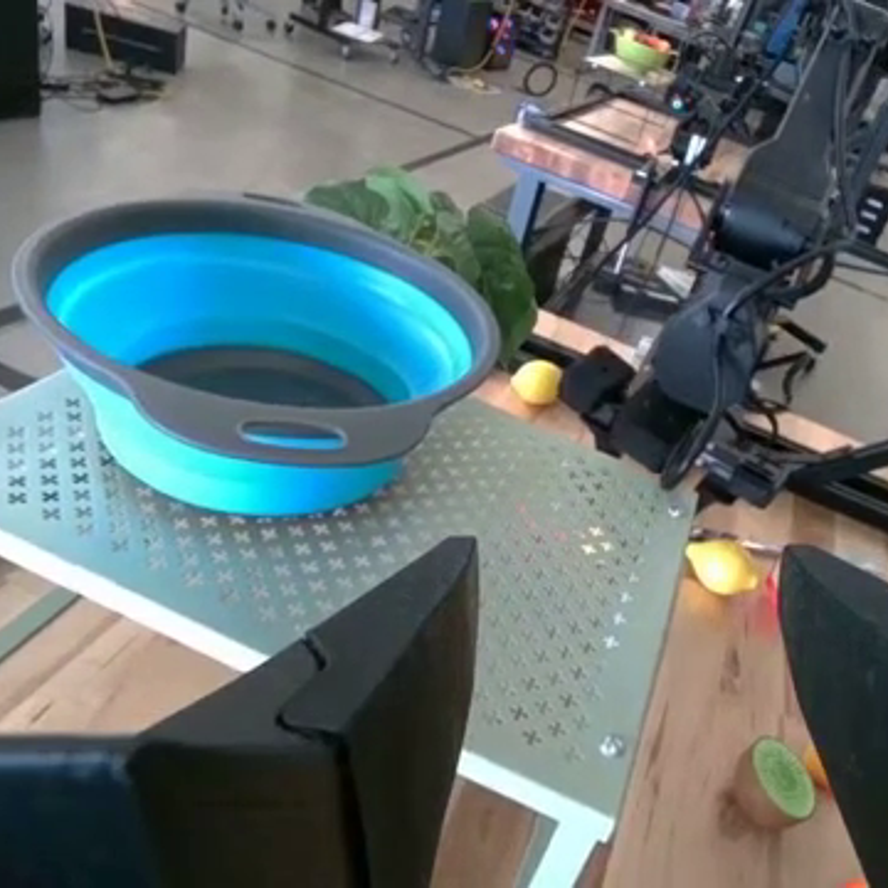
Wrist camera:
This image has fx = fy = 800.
Is the blue bowl @ <267, 341> most distant from the right or left edge of the photo?
right
The blue bowl @ <267, 341> would end up on which side, left or right, if the picture were turned through 180°?
right
